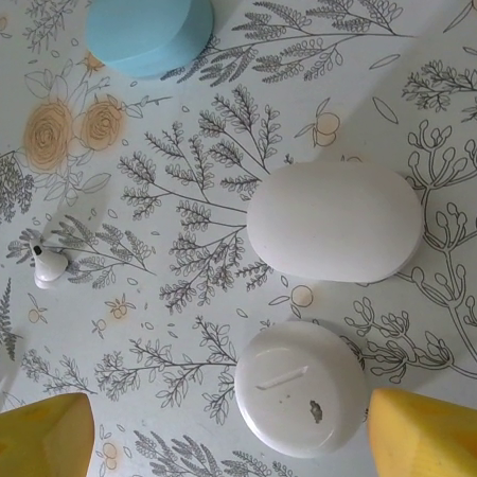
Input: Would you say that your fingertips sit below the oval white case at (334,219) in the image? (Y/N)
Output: Y
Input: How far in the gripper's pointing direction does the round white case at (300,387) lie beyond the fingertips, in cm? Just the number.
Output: 4.2
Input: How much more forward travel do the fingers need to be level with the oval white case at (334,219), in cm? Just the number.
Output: 5.8
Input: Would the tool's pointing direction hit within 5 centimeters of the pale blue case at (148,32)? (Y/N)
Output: N
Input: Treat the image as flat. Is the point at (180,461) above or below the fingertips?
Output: below
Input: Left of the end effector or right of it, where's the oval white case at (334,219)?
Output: right
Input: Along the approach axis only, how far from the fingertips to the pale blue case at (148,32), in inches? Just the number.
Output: 5.1
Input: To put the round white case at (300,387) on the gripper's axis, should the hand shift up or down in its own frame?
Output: down
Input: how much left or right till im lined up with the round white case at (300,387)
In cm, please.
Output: right by 2.5
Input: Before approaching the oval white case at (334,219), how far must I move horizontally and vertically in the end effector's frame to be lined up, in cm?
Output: right by 3.5; up by 2.4
